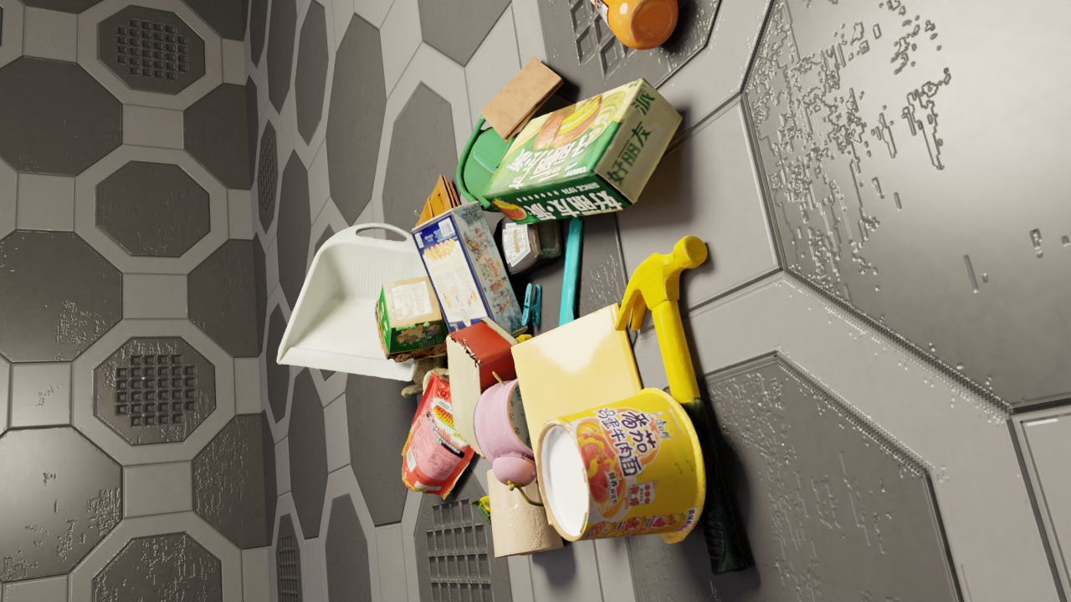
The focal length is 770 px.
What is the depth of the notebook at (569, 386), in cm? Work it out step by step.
Edge pixels: (522, 400), (633, 354)
Physical size across the view ≈ 13.0 cm
Apparent size = √((633 − 522)² + (400 − 354)²) = 120 px
Depth = focal length × physical size ÷ apparent size = 770 × 13.0 ÷ 120 = 83.4 cm
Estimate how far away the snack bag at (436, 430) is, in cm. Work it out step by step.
Edge pixels: (445, 374), (409, 489)
Physical size across the view ≈ 18.7 cm
Apparent size = √((445 − 409)² + (489 − 374)²) = 121 px
Depth = focal length × physical size ÷ apparent size = 770 × 18.7 ÷ 121 = 119.0 cm
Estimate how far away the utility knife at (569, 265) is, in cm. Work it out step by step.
Edge pixels: (577, 217), (566, 323)
Physical size across the view ≈ 12.7 cm
Apparent size = √((577 − 566)² + (323 − 217)²) = 107 px
Depth = focal length × physical size ÷ apparent size = 770 × 12.7 ÷ 107 = 91.4 cm
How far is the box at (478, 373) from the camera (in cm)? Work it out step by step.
Edge pixels: (475, 323), (483, 456)
Physical size across the view ≈ 17.2 cm
Apparent size = √((483 − 475)² + (456 − 323)²) = 133 px
Depth = focal length × physical size ÷ apparent size = 770 × 17.2 ÷ 133 = 99.6 cm
